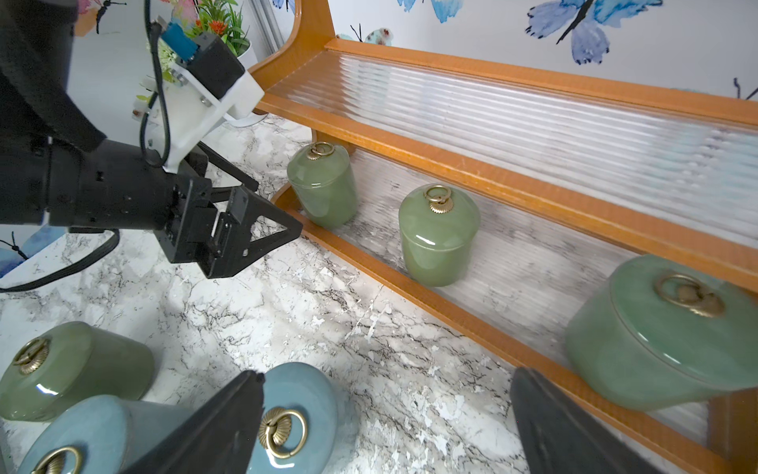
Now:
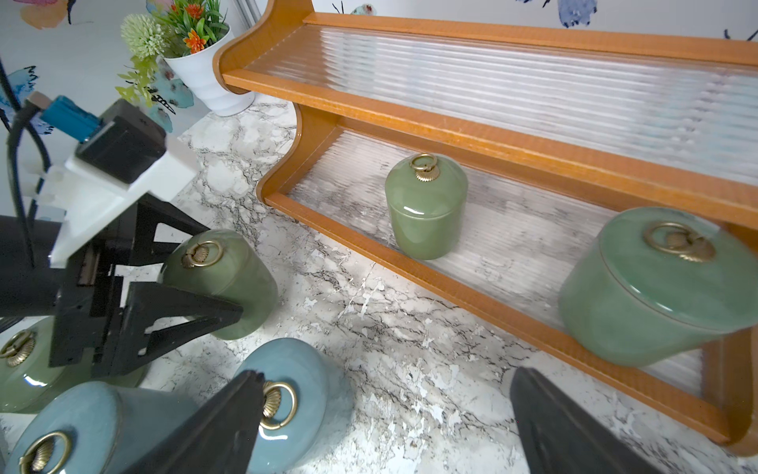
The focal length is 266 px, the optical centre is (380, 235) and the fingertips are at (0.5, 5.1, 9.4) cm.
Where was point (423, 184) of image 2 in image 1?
[437, 215]
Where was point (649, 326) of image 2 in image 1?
[656, 374]
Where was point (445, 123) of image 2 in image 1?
[464, 164]
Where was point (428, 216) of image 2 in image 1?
[440, 247]
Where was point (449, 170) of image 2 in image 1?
[462, 202]
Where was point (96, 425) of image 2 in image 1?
[107, 441]
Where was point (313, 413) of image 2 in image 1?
[322, 443]
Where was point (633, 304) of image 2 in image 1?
[641, 352]
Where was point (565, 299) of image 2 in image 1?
[572, 336]
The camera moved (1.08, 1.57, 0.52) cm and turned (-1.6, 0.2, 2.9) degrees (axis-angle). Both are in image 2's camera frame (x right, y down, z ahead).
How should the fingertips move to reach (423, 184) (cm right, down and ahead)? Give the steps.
In image 1: (437, 215)
Lens distortion: small, but non-square pixels can throw off triangulation
Depth by eye ~ 22.6 cm
Right of the camera ~ 3.7 cm
Down from the camera ~ -4.0 cm
Offset = (right, down, depth) - fingertips = (3.7, -4.0, 22.6) - (0.5, 5.1, 9.4) = (3.2, -9.1, 13.2) cm
Would the fingertips close on that exact spot? no
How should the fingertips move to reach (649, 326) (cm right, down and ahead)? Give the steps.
In image 1: (656, 374)
Lens distortion: small, but non-square pixels can throw off triangulation
Depth by eye ~ 15.8 cm
Right of the camera ~ 16.0 cm
Down from the camera ~ 5.1 cm
Offset = (right, down, depth) - fingertips = (16.0, 5.1, 15.8) - (0.5, 5.1, 9.4) = (15.5, 0.0, 6.4) cm
Would the fingertips close on that exact spot? no
